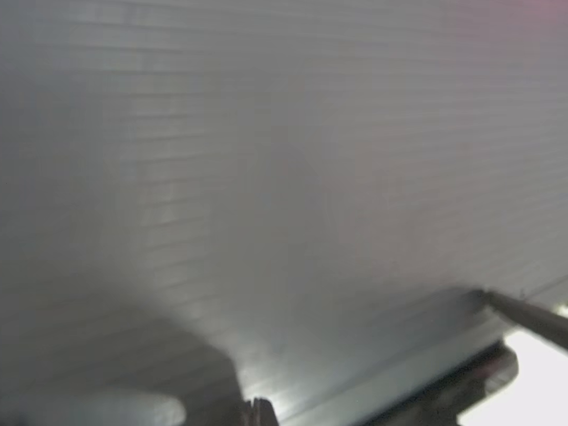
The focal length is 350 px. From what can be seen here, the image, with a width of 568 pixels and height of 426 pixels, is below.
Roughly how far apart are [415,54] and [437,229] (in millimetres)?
56

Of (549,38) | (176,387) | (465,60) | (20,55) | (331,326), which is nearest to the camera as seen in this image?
(20,55)

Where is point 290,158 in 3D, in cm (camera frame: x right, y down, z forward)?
(0.1, -1.4, 9.7)

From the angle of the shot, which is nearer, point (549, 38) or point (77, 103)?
point (77, 103)

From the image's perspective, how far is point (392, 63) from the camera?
0.117 m

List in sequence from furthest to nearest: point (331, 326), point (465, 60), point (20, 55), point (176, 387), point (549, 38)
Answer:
point (549, 38), point (465, 60), point (331, 326), point (176, 387), point (20, 55)

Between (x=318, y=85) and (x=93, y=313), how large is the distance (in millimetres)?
79

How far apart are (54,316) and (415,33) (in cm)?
12.9

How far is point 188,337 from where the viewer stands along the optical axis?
8.3 centimetres

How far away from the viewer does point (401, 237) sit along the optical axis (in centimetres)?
12.5

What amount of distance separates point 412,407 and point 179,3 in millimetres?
137

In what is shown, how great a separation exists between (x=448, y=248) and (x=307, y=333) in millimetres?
65

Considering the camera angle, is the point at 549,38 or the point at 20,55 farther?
the point at 549,38

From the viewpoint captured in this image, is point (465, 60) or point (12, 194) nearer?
point (12, 194)

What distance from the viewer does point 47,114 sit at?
0.061 m

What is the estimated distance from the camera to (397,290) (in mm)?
126

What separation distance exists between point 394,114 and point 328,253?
4.7cm

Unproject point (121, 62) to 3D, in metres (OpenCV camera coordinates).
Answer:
(-0.034, -0.030, 0.069)

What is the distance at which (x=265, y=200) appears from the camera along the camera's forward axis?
0.093 meters

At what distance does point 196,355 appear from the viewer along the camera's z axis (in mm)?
85

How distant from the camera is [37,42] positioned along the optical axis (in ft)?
0.192

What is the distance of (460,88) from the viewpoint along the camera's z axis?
0.139 m

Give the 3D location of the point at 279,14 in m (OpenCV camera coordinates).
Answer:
(-0.001, -0.048, 0.091)
